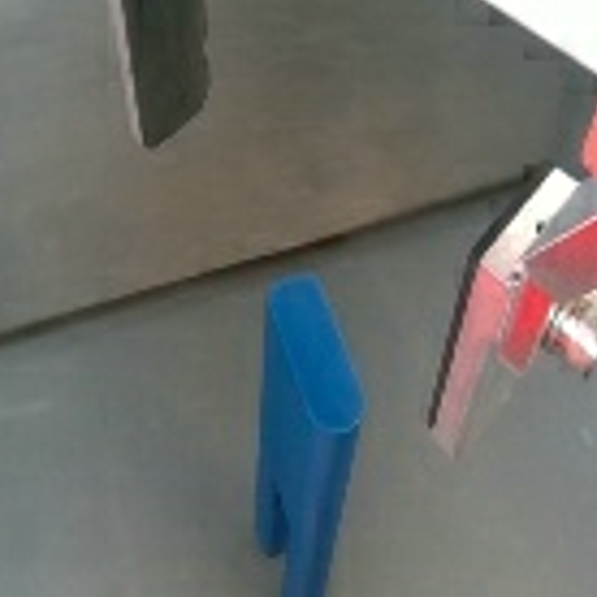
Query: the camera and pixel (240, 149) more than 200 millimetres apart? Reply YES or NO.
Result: YES.
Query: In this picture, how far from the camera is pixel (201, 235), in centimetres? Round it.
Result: 31
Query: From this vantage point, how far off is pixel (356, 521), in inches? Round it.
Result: 10
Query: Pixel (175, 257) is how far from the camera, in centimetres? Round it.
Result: 30
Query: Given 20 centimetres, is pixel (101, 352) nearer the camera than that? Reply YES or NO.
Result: NO.
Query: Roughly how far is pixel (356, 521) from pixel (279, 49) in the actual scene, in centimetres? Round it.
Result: 16
